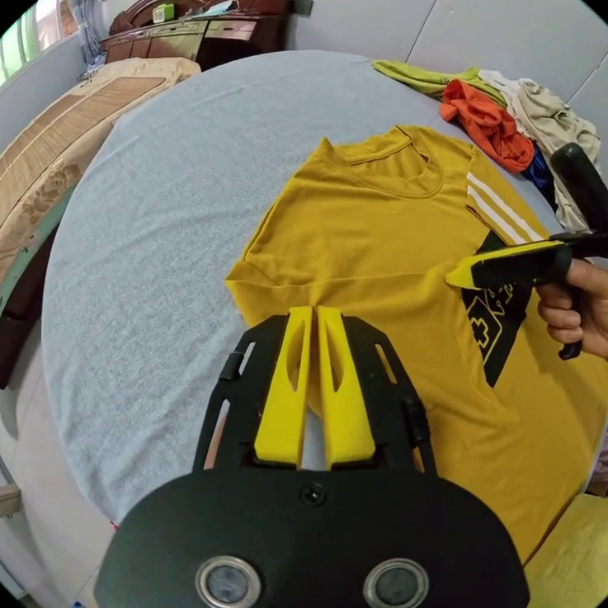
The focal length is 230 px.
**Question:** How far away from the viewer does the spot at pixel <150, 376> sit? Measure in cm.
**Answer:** 18.7 centimetres.

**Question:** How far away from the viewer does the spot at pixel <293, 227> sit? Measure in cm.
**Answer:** 24.8 centimetres.

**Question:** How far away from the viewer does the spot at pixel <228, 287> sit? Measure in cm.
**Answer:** 20.4 centimetres.

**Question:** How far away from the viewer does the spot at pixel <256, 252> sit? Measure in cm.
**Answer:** 22.7 centimetres.

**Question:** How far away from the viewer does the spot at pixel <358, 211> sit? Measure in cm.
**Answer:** 26.9 centimetres.

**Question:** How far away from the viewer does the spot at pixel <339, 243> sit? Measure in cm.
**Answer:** 25.0 centimetres.

